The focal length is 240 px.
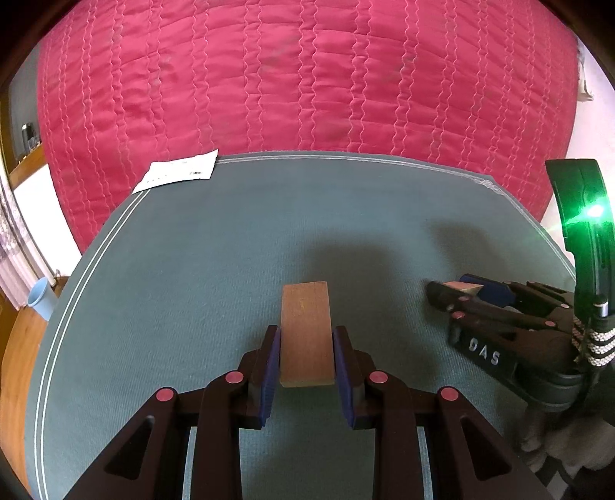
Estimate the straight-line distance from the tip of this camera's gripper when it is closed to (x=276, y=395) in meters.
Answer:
0.045

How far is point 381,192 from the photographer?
30.2 centimetres

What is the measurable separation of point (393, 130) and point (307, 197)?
0.298 m

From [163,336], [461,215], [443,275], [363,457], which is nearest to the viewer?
[363,457]

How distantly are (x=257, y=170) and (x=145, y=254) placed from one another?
0.210 m

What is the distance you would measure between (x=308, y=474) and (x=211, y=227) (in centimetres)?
23.5

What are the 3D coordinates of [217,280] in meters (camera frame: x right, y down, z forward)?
(-0.077, 0.009, 0.186)

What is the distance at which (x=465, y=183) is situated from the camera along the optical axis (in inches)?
14.70

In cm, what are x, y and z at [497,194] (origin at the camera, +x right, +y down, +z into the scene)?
(39.9, -16.2, 36.8)

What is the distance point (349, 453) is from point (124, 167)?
2.016 ft

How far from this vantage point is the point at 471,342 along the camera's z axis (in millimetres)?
91

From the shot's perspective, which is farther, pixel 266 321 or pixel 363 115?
pixel 363 115

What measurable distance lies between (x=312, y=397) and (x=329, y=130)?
446 millimetres

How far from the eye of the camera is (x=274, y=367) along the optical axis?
99mm

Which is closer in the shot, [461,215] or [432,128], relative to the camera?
[461,215]

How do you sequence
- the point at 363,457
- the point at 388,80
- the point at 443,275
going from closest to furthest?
the point at 363,457
the point at 443,275
the point at 388,80

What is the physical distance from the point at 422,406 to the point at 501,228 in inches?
13.63

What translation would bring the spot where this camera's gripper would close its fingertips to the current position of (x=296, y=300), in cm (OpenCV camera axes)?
(-0.7, -1.8, 0.2)

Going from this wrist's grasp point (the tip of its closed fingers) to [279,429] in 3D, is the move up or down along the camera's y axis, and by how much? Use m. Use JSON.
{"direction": "down", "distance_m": 0.055}

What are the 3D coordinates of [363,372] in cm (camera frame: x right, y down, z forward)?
(2.2, 4.1, 8.7)

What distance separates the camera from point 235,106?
0.349m

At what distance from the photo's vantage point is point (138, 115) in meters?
0.311

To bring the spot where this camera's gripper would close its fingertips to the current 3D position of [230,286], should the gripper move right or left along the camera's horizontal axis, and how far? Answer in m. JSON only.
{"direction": "left", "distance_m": 0.063}

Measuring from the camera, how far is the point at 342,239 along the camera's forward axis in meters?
0.228

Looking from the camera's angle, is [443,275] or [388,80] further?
[388,80]

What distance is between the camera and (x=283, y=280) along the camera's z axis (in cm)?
19.0

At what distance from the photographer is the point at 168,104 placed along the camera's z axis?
315 mm
